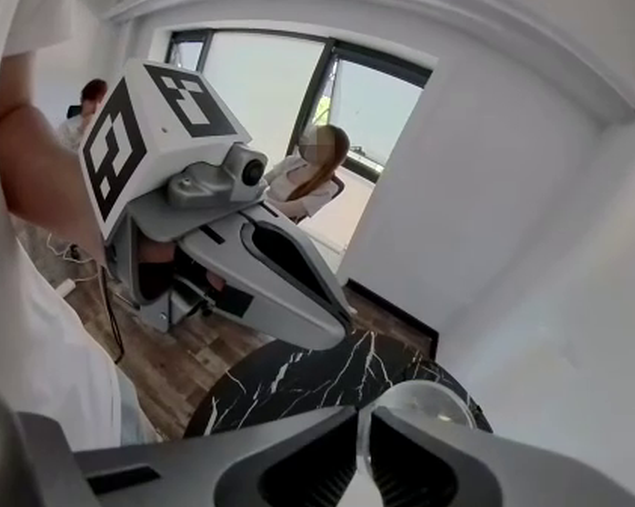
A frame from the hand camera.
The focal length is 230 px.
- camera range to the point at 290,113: 79.3 inches
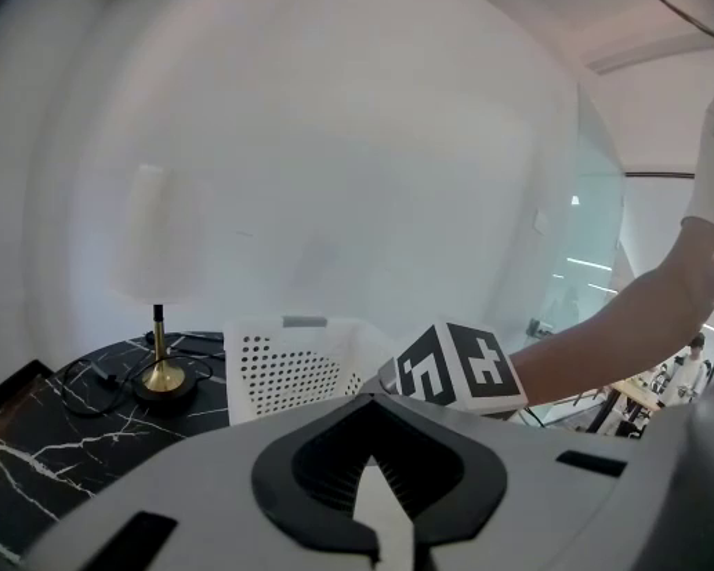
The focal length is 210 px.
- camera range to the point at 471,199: 24.8 inches
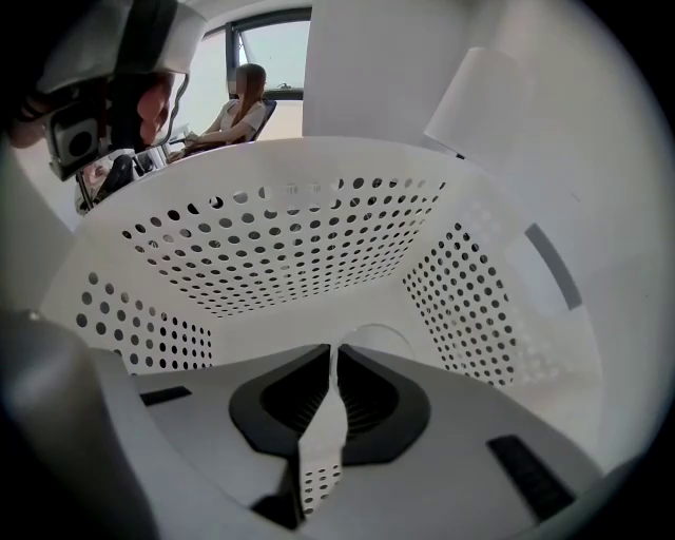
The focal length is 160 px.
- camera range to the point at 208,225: 3.9 inches
